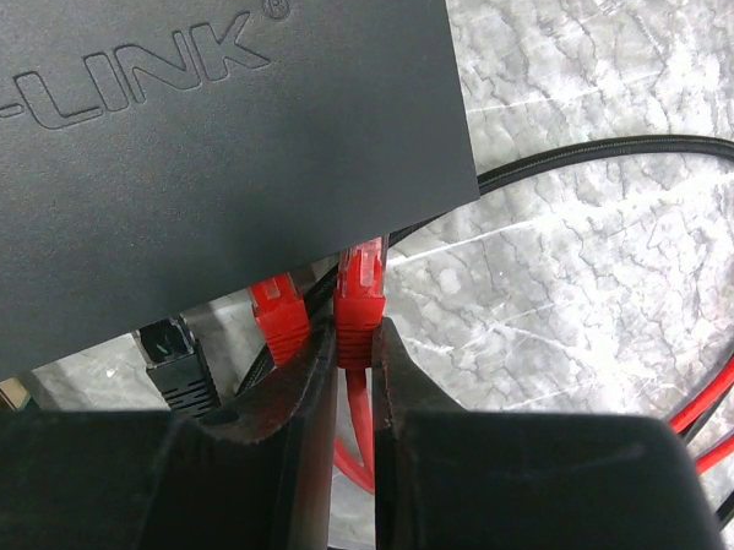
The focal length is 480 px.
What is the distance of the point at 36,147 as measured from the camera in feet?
0.297

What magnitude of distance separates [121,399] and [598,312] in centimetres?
16.8

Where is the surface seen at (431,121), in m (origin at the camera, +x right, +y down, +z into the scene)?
(0.015, -0.036, 0.112)

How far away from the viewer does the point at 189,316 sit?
0.137m

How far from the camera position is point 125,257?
0.103 m

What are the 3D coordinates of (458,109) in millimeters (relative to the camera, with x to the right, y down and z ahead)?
(22, -39, 112)

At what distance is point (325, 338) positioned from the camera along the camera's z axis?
122 mm

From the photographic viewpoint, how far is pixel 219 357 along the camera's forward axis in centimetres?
14.5

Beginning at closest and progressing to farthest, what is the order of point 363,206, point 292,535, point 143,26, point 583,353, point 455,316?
point 292,535
point 143,26
point 363,206
point 455,316
point 583,353

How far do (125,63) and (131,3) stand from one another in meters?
0.010

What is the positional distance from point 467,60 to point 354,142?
0.166 feet

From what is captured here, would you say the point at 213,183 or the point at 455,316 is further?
the point at 455,316

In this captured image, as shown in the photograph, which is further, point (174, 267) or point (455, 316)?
point (455, 316)

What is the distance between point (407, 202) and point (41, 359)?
0.090 meters

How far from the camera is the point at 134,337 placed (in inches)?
4.93

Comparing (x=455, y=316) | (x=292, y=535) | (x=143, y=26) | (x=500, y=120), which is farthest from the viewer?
(x=455, y=316)

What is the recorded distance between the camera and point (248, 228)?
10.8cm

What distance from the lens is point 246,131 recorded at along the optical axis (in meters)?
0.100

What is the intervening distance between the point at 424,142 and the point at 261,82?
0.129 ft

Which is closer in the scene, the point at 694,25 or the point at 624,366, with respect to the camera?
the point at 694,25

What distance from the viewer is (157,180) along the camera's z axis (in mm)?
99

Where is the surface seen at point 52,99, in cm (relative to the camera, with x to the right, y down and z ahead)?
(-5.8, -3.2, 8.8)

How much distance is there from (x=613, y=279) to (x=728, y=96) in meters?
0.075
